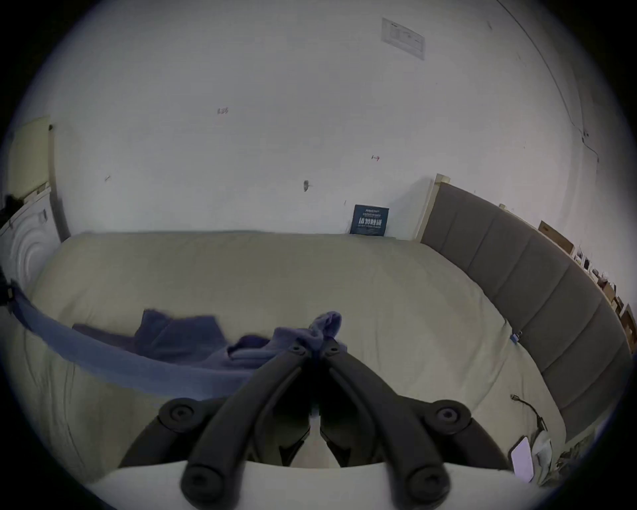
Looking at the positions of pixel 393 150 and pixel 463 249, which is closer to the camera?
pixel 463 249

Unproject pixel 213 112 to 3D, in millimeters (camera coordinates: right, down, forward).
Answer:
(-380, -515, 483)

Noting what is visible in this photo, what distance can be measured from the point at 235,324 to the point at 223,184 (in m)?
0.549

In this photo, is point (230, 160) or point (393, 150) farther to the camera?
point (393, 150)

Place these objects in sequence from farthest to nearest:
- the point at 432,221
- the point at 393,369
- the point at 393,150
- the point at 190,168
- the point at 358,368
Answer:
the point at 432,221 → the point at 393,150 → the point at 190,168 → the point at 393,369 → the point at 358,368

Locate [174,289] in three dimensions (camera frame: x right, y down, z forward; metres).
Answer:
(-0.358, 0.085, 0.375)

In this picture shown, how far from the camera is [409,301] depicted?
45.0 cm

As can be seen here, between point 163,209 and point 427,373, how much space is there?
1.030m

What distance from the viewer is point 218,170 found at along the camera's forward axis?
60.5 centimetres

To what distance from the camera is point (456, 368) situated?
278 mm

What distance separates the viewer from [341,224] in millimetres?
823

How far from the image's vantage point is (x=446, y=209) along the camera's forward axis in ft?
2.221

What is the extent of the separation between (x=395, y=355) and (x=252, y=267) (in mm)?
418

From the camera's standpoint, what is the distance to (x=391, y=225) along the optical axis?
2.852 ft

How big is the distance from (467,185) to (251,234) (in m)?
1.156

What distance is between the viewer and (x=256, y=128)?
554mm

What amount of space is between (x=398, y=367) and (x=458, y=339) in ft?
0.620

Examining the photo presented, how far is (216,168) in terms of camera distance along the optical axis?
598 millimetres

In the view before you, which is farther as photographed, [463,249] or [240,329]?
[463,249]

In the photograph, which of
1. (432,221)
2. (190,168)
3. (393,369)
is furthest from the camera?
(432,221)

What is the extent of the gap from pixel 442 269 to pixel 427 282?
125 mm

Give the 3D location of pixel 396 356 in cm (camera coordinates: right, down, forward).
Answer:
(15.0, 19.5, 31.2)

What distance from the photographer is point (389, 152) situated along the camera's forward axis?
67.7 cm
